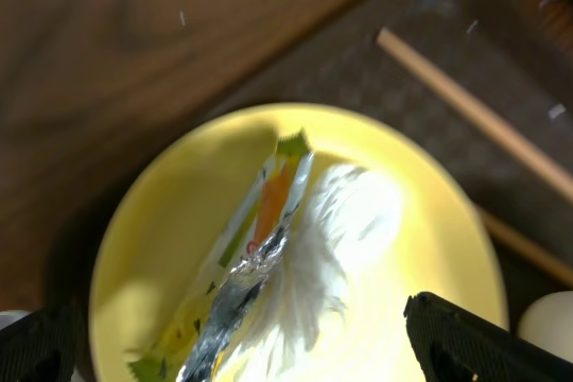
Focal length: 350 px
- Need the left-right offset of the plate near 183,197 wrt the fingertips. Use centimeters. Just the number. Count left as positive.
= 2.8
- Need the left-right offset of the snack wrapper near 183,356 wrt the fingertips. Use centimeters. Just the number. Use signs: + is left.
= 2.1
- Tell me the along-axis distance from the gripper's tips to the snack wrapper near 183,356. Use centimeters. Just the number.
= 1.9
- how far is the plate near 183,197 in front of gripper along the direction its pointing
Use centimeters. Just the number.
= 8.1
